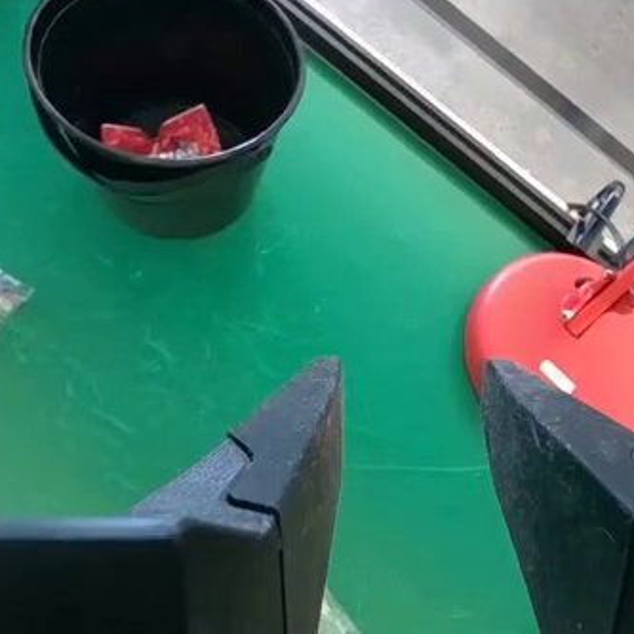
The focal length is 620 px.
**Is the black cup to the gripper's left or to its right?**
left

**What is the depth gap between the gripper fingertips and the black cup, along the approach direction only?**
roughly 36.1 centimeters

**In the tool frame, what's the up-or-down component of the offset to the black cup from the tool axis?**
3.2 centimeters up

